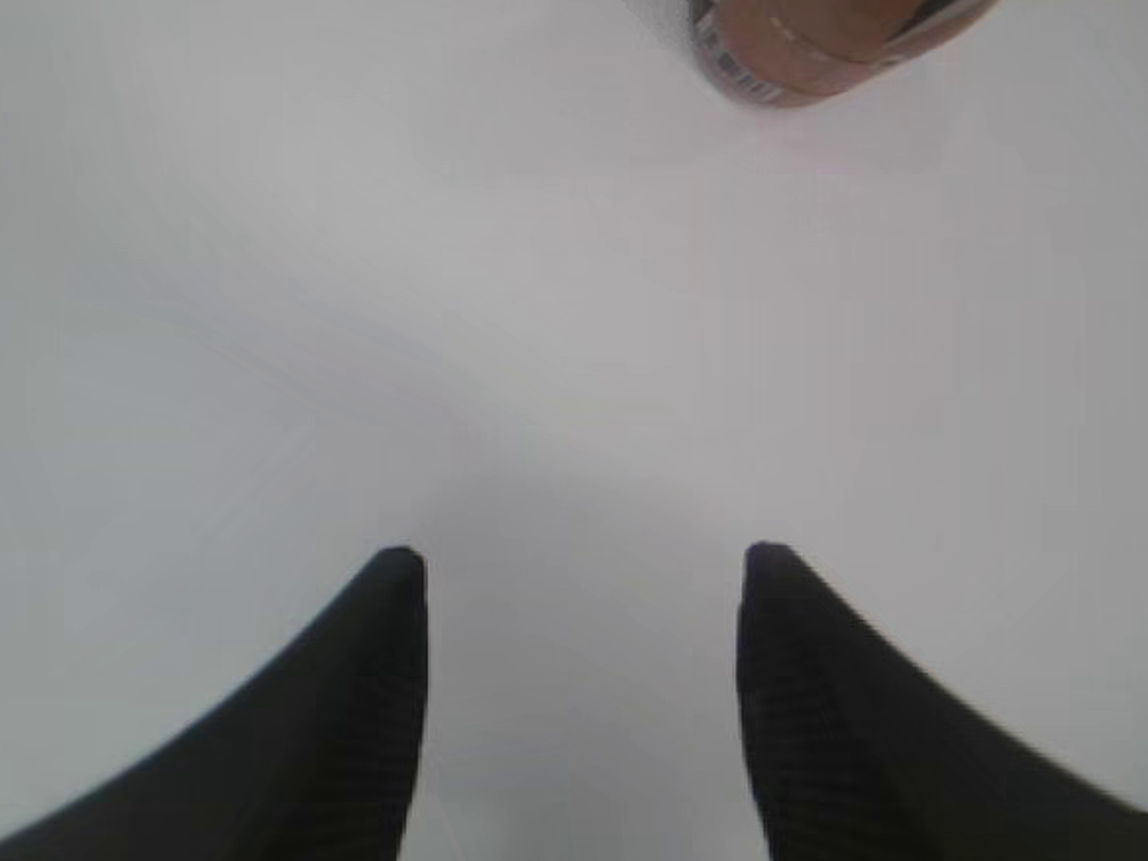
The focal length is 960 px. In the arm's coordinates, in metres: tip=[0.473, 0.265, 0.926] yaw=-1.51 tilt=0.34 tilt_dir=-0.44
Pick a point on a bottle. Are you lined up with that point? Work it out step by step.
Bottle: at (809, 10)
Spot straight below the gripper: (484, 438)
Error right in the image ≈ 0.064 m
Error up in the image ≈ 0.102 m
Image right, in the arm's axes = (cos(yaw), sin(yaw)) = (cos(-1.51), sin(-1.51)) = (0.061, -0.998)
Image up, in the arm's axes = (-sin(yaw), cos(yaw)) = (0.998, 0.061)
Move = error right × image right + error up × image up = 0.064 × (0.061, -0.998) + 0.102 × (0.998, 0.061) = (0.106, -0.058) m
Target = tip + move = (0.473, 0.265) + (0.106, -0.058) = (0.579, 0.207) m
Length of the move = √(0.106² + (-0.058)²) = 0.121 m
Lined up (within 0.02 m)? 0.121 ≥ 0.02, so no
